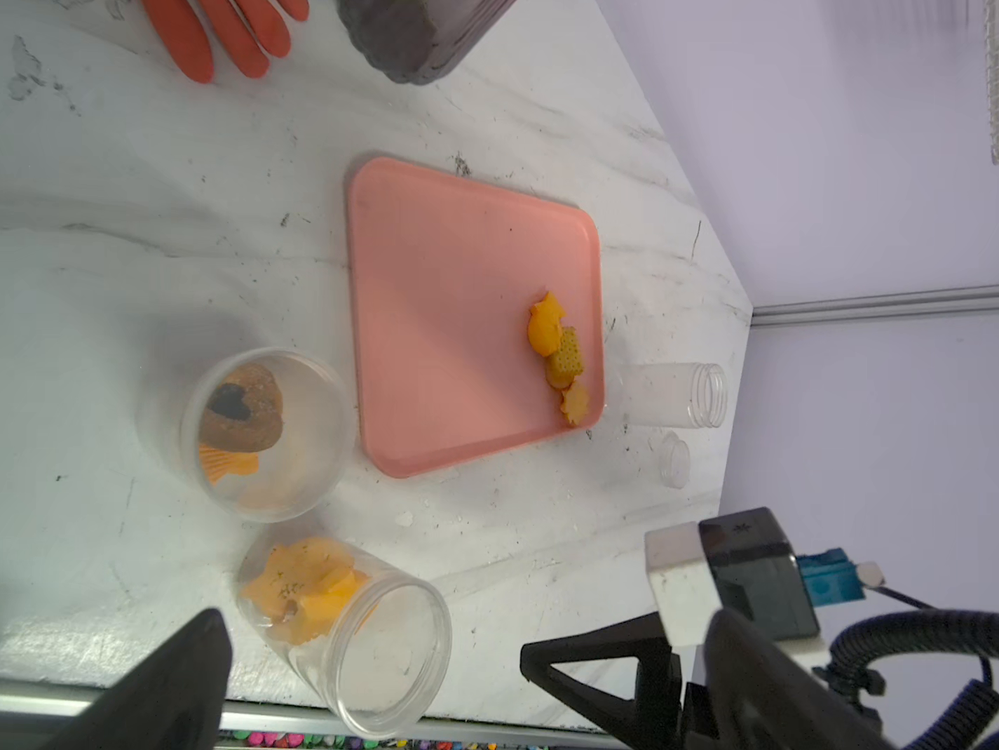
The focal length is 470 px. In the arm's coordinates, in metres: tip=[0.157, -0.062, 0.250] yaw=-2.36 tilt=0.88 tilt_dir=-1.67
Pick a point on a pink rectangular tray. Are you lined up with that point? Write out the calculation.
Pink rectangular tray: at (439, 304)
Going straight down, the gripper lands at: (186, 479)
Error right in the image ≈ 0.176 m
Error up in the image ≈ 0.114 m
Image right, in the arm's axes = (cos(yaw), sin(yaw)) = (cos(-2.36), sin(-2.36)) = (-0.710, -0.704)
Image up, in the arm's axes = (-sin(yaw), cos(yaw)) = (0.704, -0.710)
Move = error right × image right + error up × image up = 0.176 × (-0.710, -0.704) + 0.114 × (0.704, -0.710) = (-0.045, -0.205) m
Goal = tip + move = (0.157, -0.062) + (-0.045, -0.205) = (0.112, -0.267) m
Length of the move = √((-0.045)² + (-0.205)²) = 0.210 m
Lined up (within 0.02 m)? 0.210 ≥ 0.02, so no
